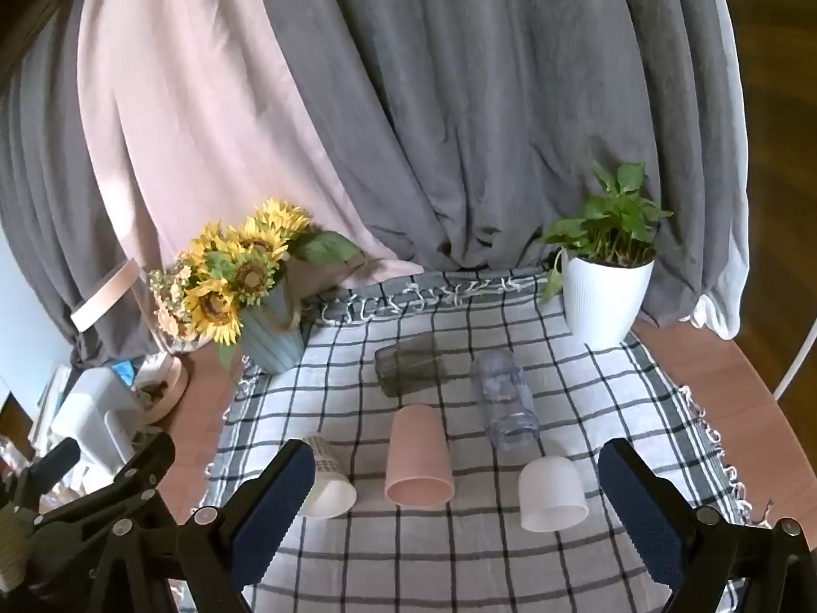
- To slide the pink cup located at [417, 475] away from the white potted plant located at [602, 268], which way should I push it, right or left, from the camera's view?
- left
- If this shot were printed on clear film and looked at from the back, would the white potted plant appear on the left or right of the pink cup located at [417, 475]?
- left
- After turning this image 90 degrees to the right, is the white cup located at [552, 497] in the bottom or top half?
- bottom
